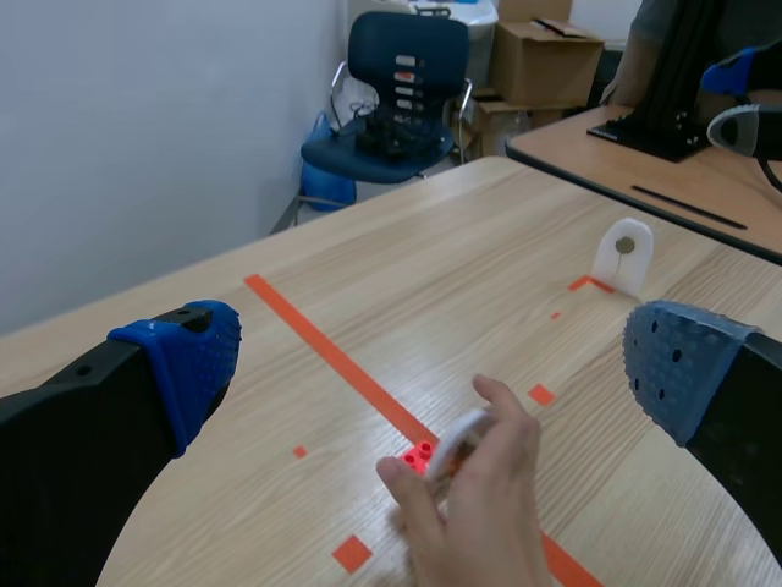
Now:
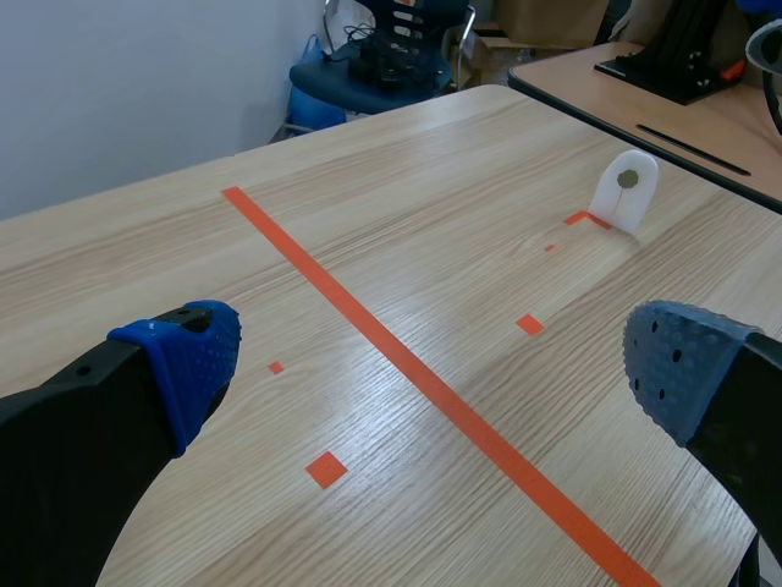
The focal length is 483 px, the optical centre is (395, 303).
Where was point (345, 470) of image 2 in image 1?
[370, 553]
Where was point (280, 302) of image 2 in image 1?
[302, 386]
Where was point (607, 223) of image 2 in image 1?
[610, 286]
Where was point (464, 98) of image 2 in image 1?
[466, 171]
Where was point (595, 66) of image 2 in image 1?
[588, 131]
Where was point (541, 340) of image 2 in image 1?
[554, 410]
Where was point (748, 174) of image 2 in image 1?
[744, 227]
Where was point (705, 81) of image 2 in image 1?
[694, 138]
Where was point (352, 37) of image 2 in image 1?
[358, 113]
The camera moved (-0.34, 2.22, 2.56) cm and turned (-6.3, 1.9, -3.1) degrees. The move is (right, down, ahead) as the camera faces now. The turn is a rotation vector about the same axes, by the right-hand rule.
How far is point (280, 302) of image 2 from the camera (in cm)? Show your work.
Same point in image 1: (302, 386)
Lens distortion: small
Corrected for the turn = (302, 386) rotated by (6.3, -1.9, 3.1) degrees = (284, 327)
Shift in y = 327 - 302 = 25 px
Pixels from centre = 327 - 303 = 24 px
Depth = (focal length * move down - pixels from centre * move ahead) / shift = (483 * 2.22 - 24 * 2.56) / 25 = (1072.26 - 61.44) / 25 = 1010.82 / 25 = 40.4 cm
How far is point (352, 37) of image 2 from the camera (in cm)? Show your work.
Same point in image 1: (358, 113)
Lens distortion: small
Corrected for the turn = (358, 113) rotated by (6.3, -1.9, 3.1) degrees = (352, 46)
Shift in y = 46 - 37 = 9 px, too small to triangulate
Estimated depth: about 170.2 cm
